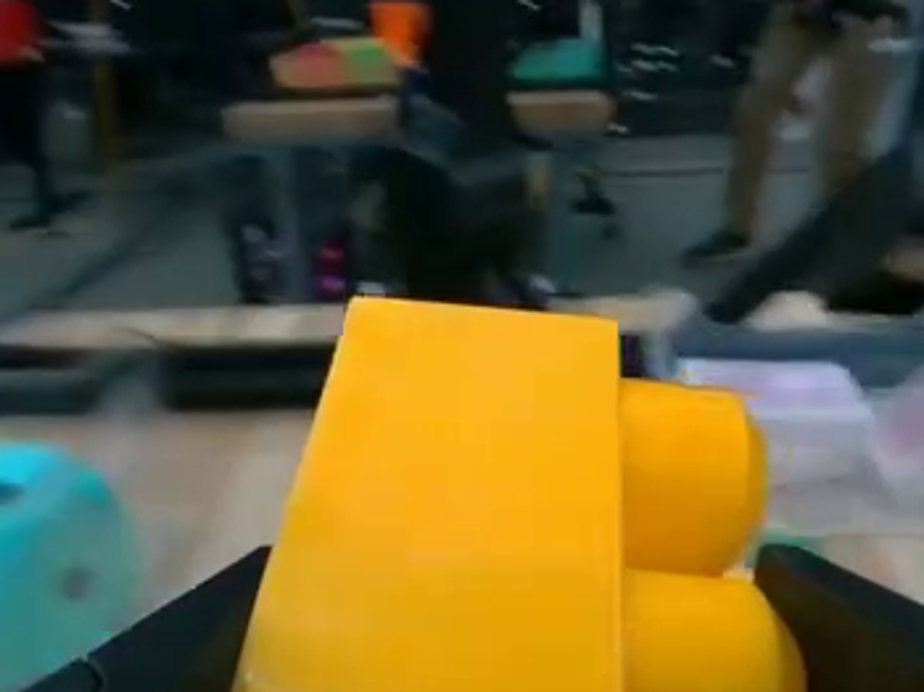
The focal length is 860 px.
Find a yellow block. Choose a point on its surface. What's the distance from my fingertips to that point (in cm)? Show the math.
Where the fingertips would meet: at (533, 588), depth ≈ 11.0 cm
Yellow block: at (502, 590), depth ≈ 9.0 cm
Forward = object depth - fingertip depth = 9.0 - 11.0 = -2.0 cm
Right of the fingertips ≈ -0.5 cm
Down from the fingertips ≈ -0.3 cm
Total distance = sqrt(forward^2 + right^2 + down^2) = sqrt((-2.0)^2 + (-0.5)^2 + (-0.3)^2) = 2.1 cm
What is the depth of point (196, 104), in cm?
442.5
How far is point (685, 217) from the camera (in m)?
3.517
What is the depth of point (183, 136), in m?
4.526
